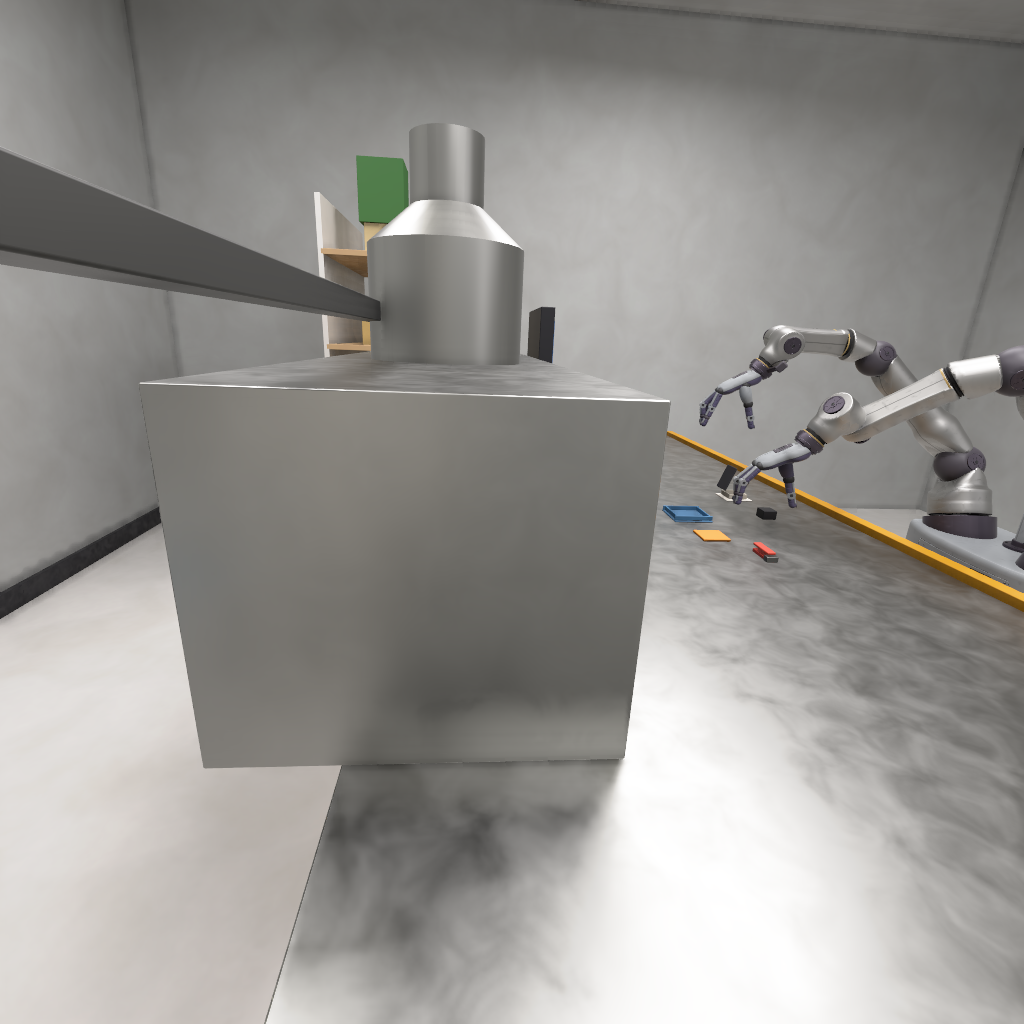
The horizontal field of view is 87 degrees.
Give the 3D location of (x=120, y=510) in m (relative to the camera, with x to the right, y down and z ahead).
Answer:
(-2.368, -0.009, 3.232)

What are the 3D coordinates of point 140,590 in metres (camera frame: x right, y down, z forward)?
(-1.846, 0.390, 2.656)

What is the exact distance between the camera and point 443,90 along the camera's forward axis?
3.447 meters

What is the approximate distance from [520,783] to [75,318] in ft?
11.623

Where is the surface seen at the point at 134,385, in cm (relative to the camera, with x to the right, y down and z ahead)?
(-236.6, -79.3, 334.8)

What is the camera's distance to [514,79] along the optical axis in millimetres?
3457

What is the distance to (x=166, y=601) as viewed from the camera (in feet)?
8.401

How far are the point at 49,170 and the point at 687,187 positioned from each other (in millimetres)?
4372

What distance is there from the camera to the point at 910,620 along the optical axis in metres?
0.831

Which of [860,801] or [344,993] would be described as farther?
[860,801]

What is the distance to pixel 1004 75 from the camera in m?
3.659

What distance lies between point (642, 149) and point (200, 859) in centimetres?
437.8

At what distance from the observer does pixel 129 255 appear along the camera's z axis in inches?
8.69

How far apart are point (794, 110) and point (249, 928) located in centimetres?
505.5

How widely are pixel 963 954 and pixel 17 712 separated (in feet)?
8.091

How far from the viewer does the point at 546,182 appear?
365.3 centimetres

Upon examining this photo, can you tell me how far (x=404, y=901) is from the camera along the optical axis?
38.7cm

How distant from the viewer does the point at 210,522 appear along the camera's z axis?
42.4cm

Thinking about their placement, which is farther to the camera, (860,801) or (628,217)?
(628,217)

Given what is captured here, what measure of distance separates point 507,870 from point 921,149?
5250 mm

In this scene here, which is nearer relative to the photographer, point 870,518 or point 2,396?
point 2,396

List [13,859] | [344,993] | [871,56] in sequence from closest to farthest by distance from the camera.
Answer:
[344,993] → [13,859] → [871,56]

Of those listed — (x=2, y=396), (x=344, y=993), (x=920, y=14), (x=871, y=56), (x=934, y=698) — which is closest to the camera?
(x=344, y=993)
